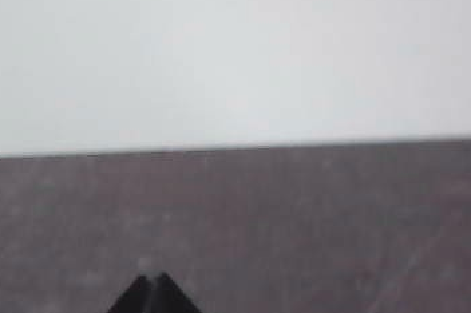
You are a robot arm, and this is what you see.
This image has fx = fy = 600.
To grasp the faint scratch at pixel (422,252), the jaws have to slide right.
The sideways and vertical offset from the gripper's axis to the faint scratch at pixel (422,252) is 21.9 cm right and 18.4 cm down.
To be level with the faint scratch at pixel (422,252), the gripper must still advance 32.3 cm.
